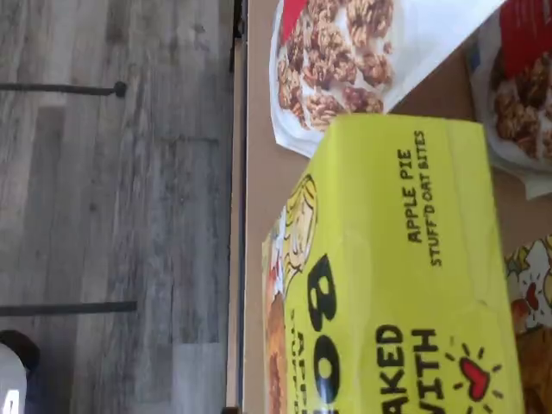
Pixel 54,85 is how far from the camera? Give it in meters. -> Approximately 1.112 m
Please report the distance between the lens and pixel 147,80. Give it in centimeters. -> Approximately 114.0 cm
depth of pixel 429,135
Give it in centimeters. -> Approximately 15.5 cm
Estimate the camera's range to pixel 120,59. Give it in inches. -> Approximately 45.2 in
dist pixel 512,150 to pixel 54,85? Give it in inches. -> Approximately 41.1 in
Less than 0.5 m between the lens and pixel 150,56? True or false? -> False
